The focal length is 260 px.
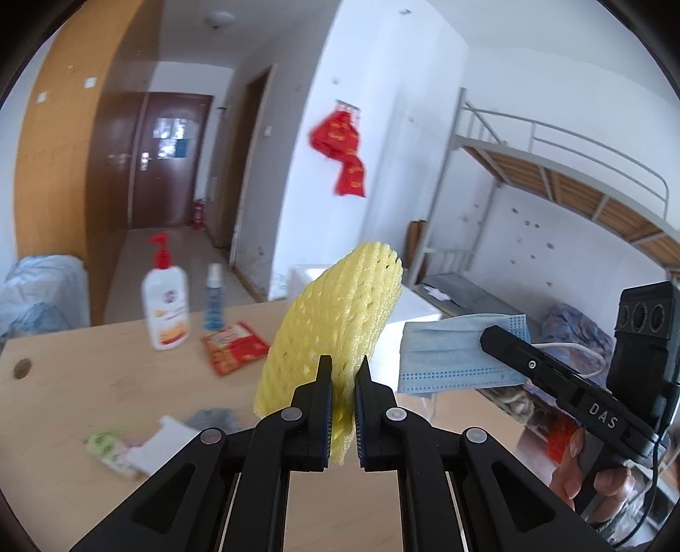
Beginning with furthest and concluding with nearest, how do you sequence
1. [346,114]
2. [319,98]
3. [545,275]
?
[545,275] > [346,114] > [319,98]

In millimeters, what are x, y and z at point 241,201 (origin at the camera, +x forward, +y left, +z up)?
(2120, 898, 841)

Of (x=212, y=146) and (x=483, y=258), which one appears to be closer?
(x=483, y=258)

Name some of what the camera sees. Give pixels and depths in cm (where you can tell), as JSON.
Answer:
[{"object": "red snack packet", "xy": [234, 346], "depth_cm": 40.8}, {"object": "wooden table", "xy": [85, 399]}, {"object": "bunk bed", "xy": [553, 170]}, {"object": "white pump bottle", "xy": [166, 302], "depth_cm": 34.2}, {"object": "mask", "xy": [451, 355], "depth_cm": 15.4}, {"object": "grey cloth", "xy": [213, 418], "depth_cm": 27.9}]

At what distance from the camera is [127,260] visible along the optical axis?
204.7cm

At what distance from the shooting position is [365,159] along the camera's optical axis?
1751 millimetres

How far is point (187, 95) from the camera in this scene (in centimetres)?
235.7

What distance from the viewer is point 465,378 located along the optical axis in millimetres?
147

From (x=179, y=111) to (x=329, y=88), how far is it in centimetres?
275.6

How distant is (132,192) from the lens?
257.2 centimetres

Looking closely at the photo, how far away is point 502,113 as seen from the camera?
0.989 metres

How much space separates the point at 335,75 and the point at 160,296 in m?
1.715

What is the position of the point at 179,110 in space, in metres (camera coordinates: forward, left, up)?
(2.412, 2.259, 2.574)

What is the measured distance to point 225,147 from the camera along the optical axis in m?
2.548

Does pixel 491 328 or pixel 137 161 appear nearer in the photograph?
pixel 491 328

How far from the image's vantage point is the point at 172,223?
10.524ft

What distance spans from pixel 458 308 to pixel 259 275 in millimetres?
1449

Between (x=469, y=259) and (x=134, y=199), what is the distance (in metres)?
4.263
